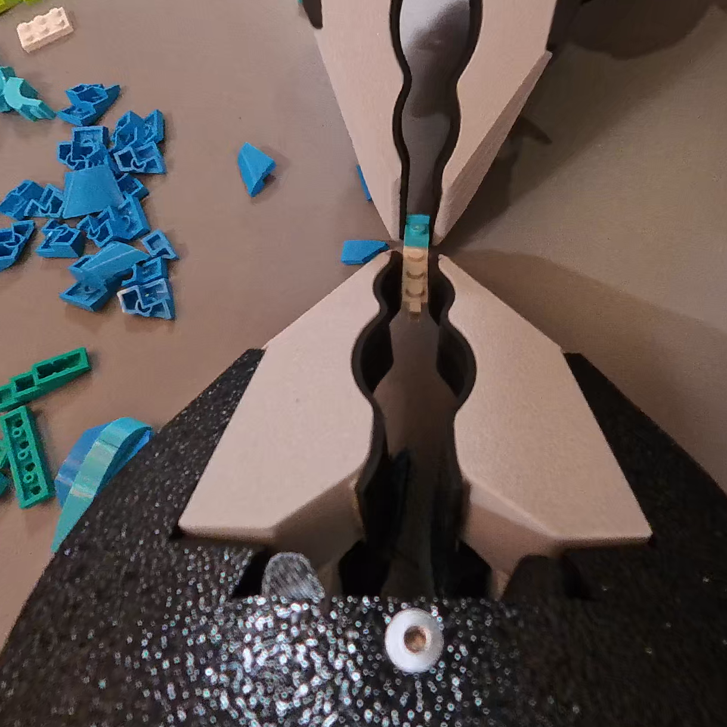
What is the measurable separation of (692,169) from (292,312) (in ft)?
0.487

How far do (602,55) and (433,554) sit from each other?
0.192 meters

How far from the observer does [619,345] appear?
14.2 centimetres

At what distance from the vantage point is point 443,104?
17.8 centimetres

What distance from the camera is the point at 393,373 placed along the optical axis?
0.507 ft

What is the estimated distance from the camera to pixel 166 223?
0.615 ft

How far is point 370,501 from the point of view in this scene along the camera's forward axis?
7.5cm

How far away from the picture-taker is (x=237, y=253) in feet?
0.584

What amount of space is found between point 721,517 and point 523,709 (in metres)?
0.039

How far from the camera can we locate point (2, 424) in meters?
0.171

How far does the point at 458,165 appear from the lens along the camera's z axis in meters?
0.131

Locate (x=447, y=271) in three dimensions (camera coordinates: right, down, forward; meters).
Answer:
(0.022, -0.024, 0.117)

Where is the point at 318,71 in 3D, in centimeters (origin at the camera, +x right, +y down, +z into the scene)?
(-1.9, -12.7, 19.5)

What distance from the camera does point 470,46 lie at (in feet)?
0.399

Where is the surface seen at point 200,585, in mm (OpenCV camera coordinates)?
(-19, 26, 64)
